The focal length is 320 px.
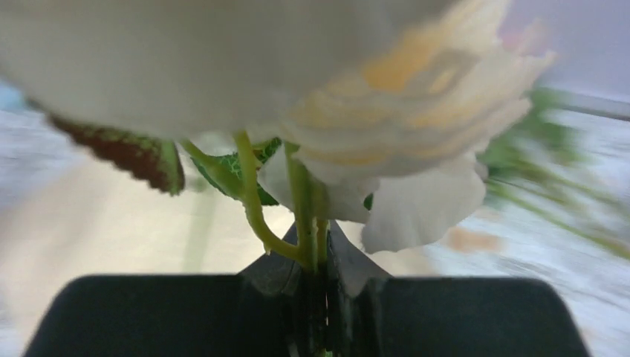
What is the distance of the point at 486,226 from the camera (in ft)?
1.435

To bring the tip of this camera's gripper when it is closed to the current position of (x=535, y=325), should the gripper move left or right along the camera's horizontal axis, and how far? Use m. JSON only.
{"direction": "right", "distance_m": 0.021}

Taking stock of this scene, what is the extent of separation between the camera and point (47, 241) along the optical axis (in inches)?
20.37

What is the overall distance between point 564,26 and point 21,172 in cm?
85.0

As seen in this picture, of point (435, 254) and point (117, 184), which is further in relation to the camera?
point (117, 184)

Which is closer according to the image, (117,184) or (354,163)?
(354,163)

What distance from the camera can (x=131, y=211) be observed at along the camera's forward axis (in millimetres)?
512

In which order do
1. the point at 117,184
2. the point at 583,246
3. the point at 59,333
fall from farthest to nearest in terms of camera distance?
the point at 117,184 → the point at 583,246 → the point at 59,333

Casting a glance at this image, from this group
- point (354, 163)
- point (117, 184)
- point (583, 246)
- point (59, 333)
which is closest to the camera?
point (59, 333)

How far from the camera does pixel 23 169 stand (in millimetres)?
561

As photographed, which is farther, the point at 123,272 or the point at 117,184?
the point at 117,184

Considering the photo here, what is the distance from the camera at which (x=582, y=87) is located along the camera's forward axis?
462mm

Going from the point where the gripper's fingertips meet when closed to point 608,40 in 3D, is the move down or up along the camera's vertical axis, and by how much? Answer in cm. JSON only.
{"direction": "up", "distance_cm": 18.8}

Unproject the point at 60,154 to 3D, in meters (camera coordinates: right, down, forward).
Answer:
(-0.453, -0.049, 0.559)

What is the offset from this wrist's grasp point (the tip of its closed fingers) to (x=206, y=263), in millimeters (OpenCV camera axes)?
(-165, 102, 324)

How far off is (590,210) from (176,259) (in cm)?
58.6

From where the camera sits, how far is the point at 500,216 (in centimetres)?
43.8

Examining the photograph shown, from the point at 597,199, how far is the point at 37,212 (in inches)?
33.70

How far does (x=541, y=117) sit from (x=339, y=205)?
501mm

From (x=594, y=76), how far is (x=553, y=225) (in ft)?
0.715

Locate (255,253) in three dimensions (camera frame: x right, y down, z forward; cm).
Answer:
(-9.2, 10.3, 46.9)

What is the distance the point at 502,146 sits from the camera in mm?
463

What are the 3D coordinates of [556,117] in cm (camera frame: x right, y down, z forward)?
(34.9, -9.5, 46.4)

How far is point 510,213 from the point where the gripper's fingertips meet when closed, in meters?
0.393

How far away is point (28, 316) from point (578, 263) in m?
0.792

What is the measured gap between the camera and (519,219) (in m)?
0.434

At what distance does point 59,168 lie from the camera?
0.552m
